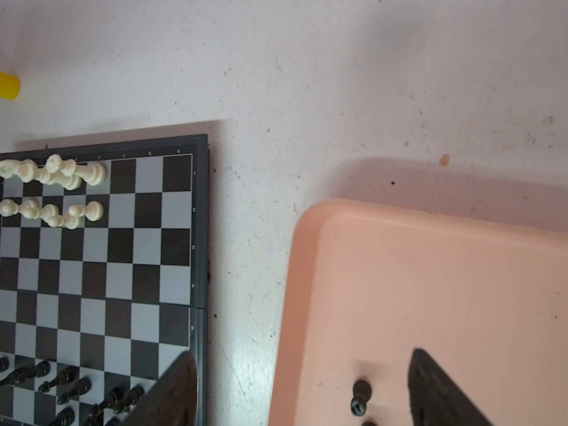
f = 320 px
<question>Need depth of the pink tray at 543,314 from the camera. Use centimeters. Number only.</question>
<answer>19.0</answer>
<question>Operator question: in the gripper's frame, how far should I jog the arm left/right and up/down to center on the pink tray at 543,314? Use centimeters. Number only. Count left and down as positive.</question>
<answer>(-14.7, 6.2)</answer>
